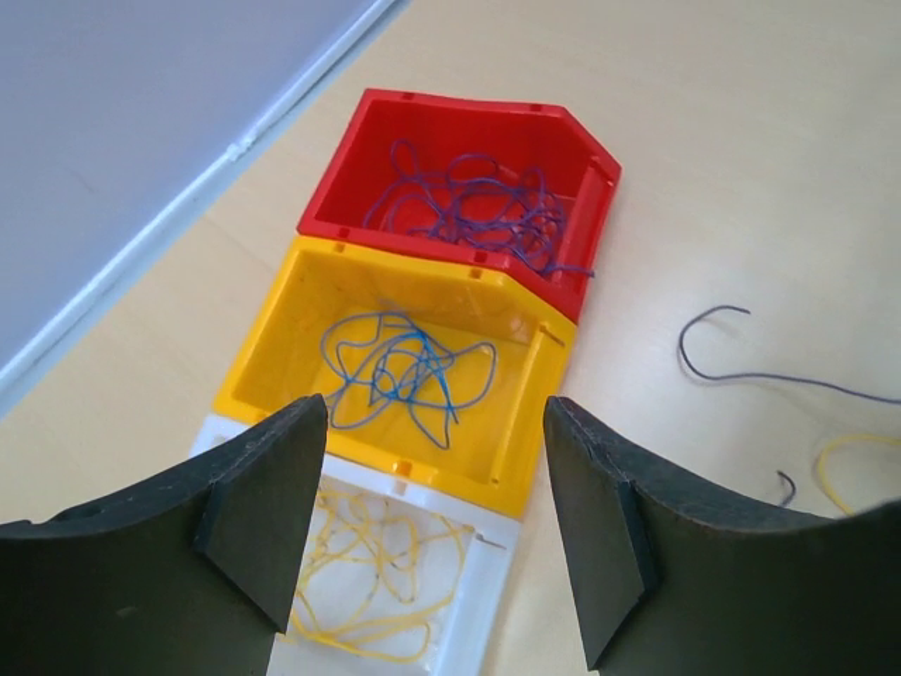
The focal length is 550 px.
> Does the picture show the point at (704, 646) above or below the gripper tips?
below
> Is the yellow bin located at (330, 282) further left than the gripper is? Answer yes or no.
yes
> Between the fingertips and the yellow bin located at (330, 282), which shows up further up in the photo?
the yellow bin located at (330, 282)
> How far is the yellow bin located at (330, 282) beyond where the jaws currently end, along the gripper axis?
18.5 cm
